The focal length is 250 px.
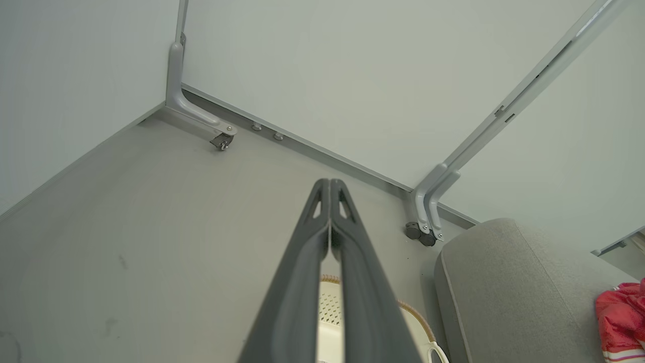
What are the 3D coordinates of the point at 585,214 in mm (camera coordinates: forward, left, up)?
(987, -1108, -143)

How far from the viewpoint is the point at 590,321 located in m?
0.40

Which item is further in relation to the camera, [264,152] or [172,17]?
[264,152]

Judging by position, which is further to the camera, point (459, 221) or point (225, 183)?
point (459, 221)

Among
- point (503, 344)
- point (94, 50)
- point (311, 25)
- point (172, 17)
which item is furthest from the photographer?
point (311, 25)

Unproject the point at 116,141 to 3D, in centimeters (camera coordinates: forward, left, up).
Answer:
(63.2, 54.0, 10.6)

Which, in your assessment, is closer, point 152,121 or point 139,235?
point 139,235

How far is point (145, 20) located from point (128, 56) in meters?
0.08

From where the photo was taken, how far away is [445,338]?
2.173 ft

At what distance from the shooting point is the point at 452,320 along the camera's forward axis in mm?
600

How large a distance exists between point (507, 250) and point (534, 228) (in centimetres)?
10.9

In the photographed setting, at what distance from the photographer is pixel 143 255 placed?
49.1cm

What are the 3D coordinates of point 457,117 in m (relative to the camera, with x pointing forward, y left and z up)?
(0.785, -0.437, 0.208)

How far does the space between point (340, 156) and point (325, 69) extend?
0.32 metres

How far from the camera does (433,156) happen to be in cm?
88.5

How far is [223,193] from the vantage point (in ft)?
2.21

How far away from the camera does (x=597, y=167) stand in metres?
0.84

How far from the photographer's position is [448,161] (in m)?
0.90

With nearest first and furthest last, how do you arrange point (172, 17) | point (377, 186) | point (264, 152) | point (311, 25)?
point (172, 17) < point (311, 25) < point (264, 152) < point (377, 186)

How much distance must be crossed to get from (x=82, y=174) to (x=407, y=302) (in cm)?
87.1

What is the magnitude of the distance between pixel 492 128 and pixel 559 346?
62.9cm

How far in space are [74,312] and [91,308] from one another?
0.02 m

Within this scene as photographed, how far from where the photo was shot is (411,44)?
0.66 m
